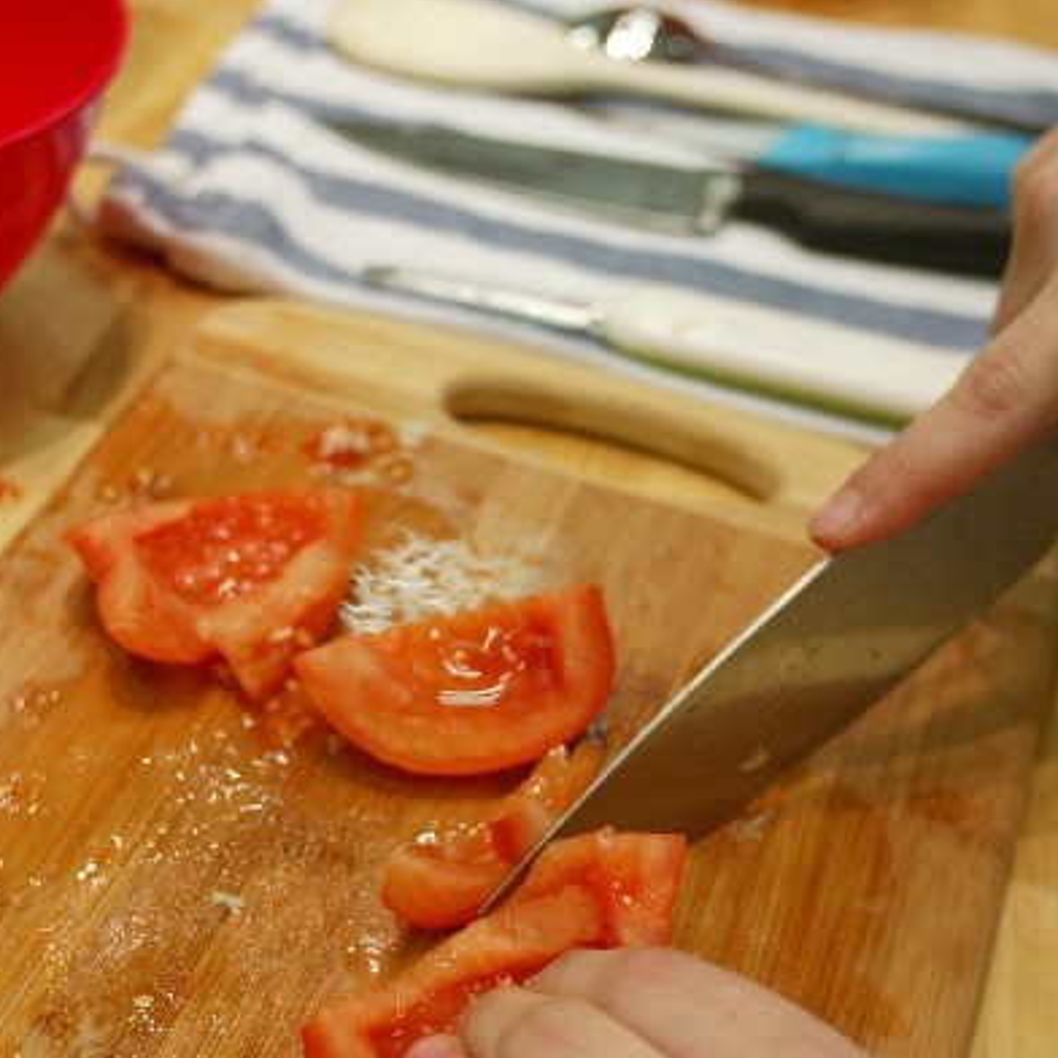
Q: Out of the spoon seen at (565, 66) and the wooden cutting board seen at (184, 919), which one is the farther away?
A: The spoon lies farther out.
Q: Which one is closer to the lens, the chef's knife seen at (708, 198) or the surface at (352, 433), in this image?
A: the surface at (352, 433)
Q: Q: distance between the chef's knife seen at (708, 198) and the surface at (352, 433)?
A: Around 6.9 inches, point to point.
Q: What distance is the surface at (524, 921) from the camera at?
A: 19.3 inches from the camera.
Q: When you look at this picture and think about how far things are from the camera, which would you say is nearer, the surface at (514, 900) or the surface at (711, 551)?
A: The surface at (514, 900) sits closer.
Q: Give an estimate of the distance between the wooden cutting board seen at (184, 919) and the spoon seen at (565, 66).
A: Just about 15.0 inches.
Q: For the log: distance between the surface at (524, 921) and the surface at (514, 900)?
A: Approximately 0.3 inches.
